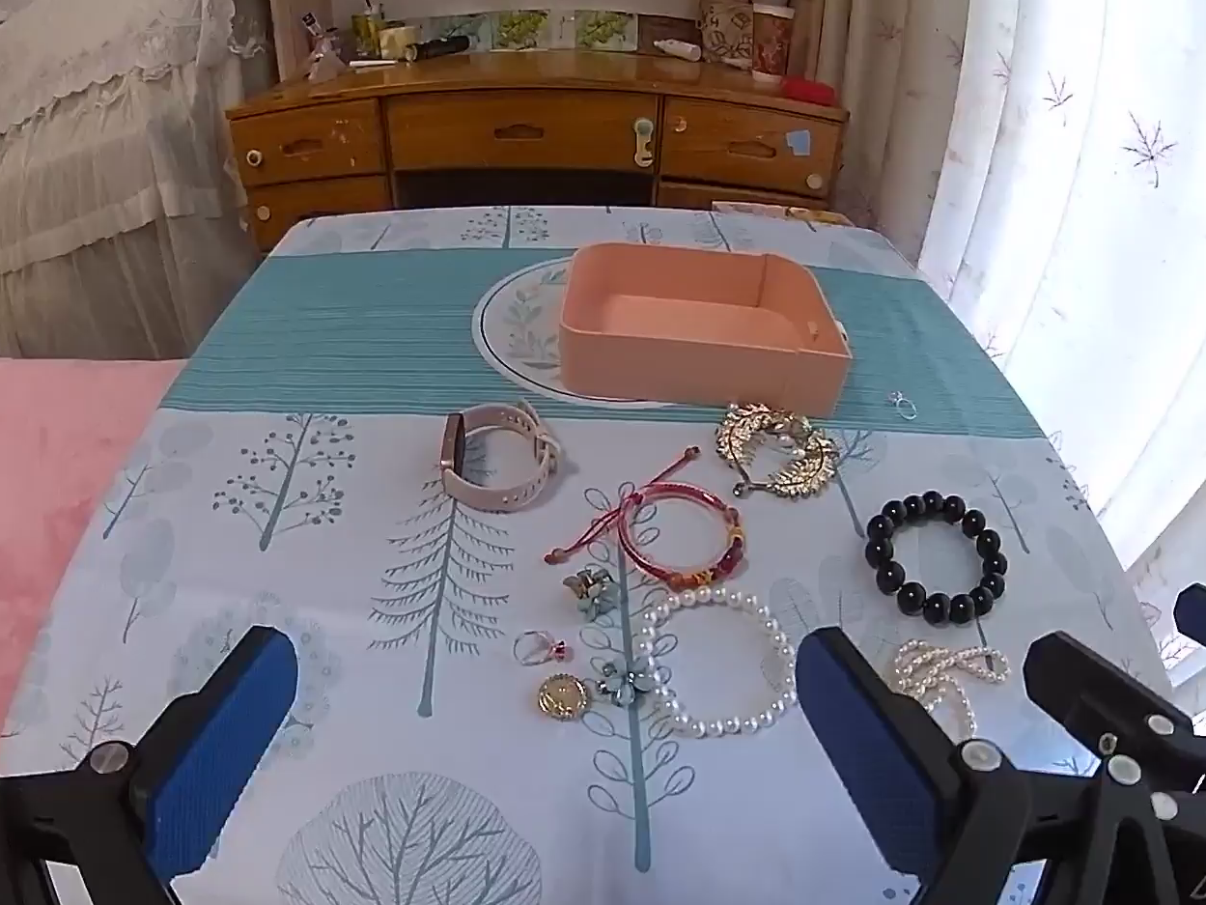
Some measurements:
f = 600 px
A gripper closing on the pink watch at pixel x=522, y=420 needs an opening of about 6.2 cm.
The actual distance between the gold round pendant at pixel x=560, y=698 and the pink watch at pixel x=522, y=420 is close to 15.4 cm.
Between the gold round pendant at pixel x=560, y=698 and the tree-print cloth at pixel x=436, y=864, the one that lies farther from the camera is the gold round pendant.
